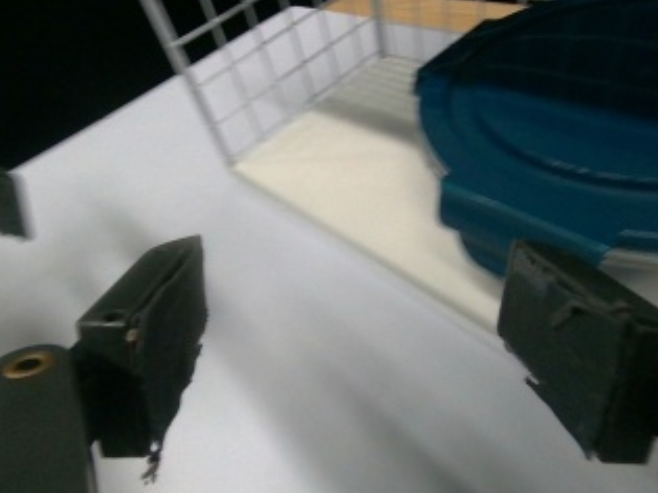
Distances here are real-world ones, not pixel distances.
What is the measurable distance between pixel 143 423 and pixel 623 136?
0.155m

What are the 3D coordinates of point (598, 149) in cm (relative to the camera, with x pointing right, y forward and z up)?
(8.2, 14.2, 3.0)

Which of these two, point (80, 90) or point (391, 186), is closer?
point (391, 186)

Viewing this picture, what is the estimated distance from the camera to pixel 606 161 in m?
0.136

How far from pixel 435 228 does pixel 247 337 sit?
0.106m

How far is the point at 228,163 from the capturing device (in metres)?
0.299

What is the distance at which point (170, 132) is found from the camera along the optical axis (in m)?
0.379

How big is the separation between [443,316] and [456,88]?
3.79 inches

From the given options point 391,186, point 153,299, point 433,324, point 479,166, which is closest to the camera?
point 153,299

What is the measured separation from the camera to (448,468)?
0.163 metres

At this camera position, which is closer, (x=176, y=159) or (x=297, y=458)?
(x=297, y=458)

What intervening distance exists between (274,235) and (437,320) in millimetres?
109

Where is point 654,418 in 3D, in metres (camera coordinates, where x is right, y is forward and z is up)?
(0.049, 0.070, -0.026)

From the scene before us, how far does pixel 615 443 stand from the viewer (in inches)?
2.83

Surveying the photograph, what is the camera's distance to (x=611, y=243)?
0.117 meters

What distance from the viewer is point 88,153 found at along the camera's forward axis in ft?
1.272

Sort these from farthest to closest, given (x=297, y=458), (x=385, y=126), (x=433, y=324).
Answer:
1. (x=385, y=126)
2. (x=433, y=324)
3. (x=297, y=458)

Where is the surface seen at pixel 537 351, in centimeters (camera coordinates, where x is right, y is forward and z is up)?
(3.9, 8.7, -2.0)

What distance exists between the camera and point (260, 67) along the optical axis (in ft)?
1.391

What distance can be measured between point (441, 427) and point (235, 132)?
267 mm

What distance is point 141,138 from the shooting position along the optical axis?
383mm

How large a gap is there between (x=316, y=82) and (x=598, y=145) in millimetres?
274
